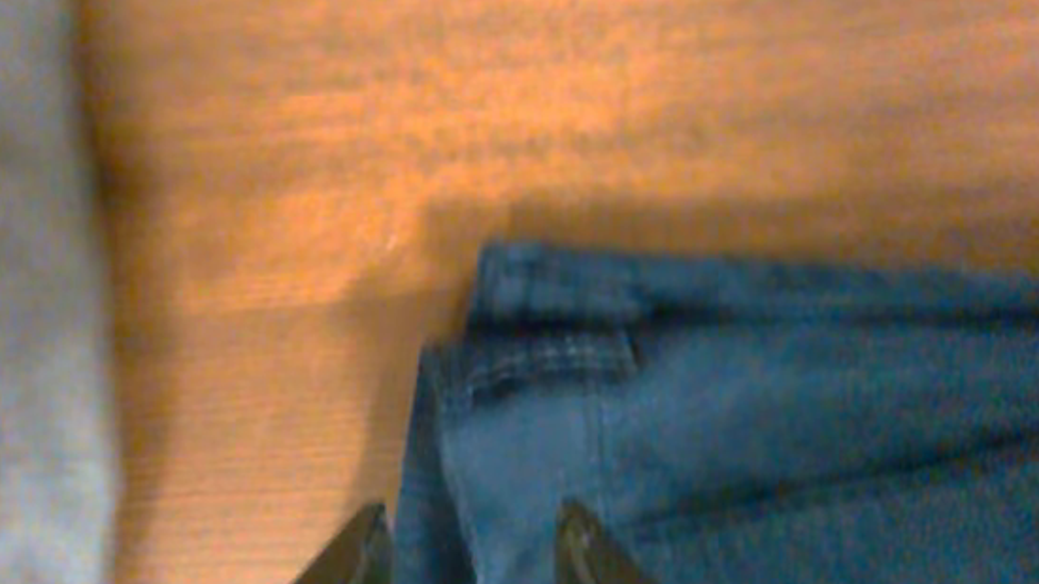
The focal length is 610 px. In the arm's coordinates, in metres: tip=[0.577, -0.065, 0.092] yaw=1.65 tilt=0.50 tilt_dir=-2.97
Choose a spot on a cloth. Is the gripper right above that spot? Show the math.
Cloth: pixel (802, 419)
Going straight down, the gripper lands at: (490, 446)
Gap right in the image ≈ 0.092 m
Gap up in the image ≈ 0.008 m
Image right, in the arm's axes = (cos(yaw), sin(yaw)) = (cos(1.65), sin(1.65)) = (-0.079, 0.997)
Image up, in the arm's axes = (-sin(yaw), cos(yaw)) = (-0.997, -0.079)
Move = gap right × image right + gap up × image up = 0.092 × (-0.079, 0.997) + 0.008 × (-0.997, -0.079) = (-0.015, 0.091) m
Target = tip + move = (0.577, -0.065) + (-0.015, 0.091) = (0.562, 0.026) m
Distance to move = √((-0.015)² + 0.091²) = 0.092 m
Lined up (within 0.02 m)? 0.092 ≥ 0.02, so no
